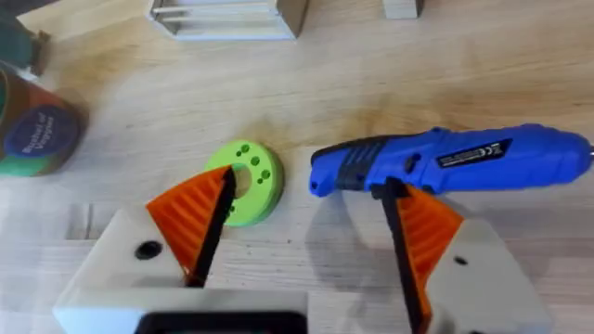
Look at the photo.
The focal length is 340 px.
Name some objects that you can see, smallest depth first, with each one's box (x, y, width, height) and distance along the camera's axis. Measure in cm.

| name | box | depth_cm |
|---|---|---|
| blue electric screwdriver | [310, 124, 282, 73] | 25.4 |
| green plastic ring | [205, 140, 79, 86] | 32.7 |
| wooden crate | [148, 0, 159, 41] | 42.5 |
| cylindrical cardboard container | [0, 70, 82, 106] | 42.6 |

